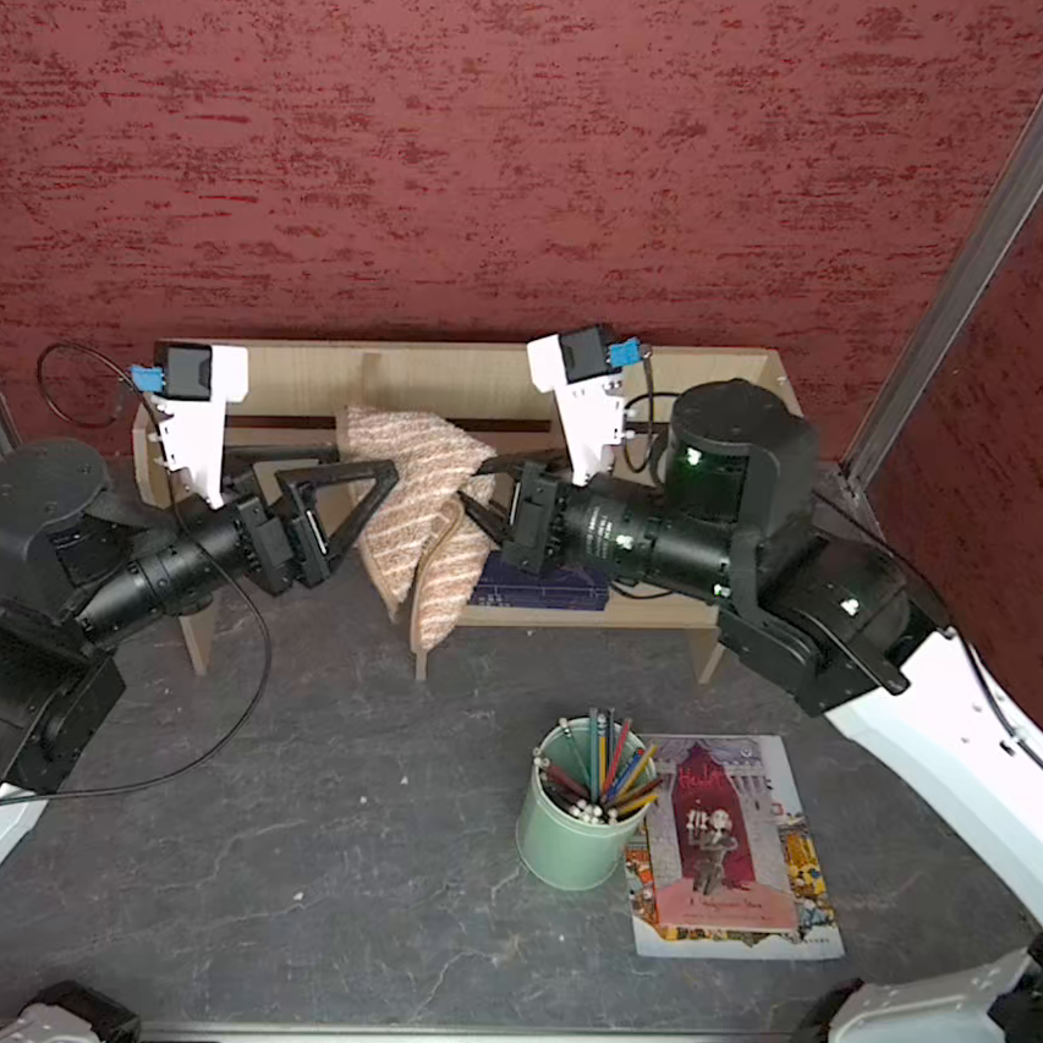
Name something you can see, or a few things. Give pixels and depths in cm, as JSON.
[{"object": "mint green pencil cup", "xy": [589, 781], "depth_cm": 82.9}, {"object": "bundle of coloured pencils", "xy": [603, 781], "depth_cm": 82.5}]
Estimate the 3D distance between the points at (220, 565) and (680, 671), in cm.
68.4
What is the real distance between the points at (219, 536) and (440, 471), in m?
0.146
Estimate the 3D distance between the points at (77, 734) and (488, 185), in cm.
74.1
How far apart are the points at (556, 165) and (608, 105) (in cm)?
7.7
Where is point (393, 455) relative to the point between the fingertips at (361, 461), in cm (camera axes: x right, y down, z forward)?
2.0, -0.5, 1.2
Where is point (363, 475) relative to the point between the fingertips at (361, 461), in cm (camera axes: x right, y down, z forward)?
0.3, 1.2, -4.7
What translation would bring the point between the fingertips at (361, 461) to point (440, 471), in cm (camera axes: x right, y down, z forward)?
5.0, 0.7, -0.8
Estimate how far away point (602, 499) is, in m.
0.522
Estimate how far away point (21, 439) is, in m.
1.239
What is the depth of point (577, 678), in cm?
102.8
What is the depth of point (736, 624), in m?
0.465
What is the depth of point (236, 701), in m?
1.001
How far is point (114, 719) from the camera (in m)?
0.985
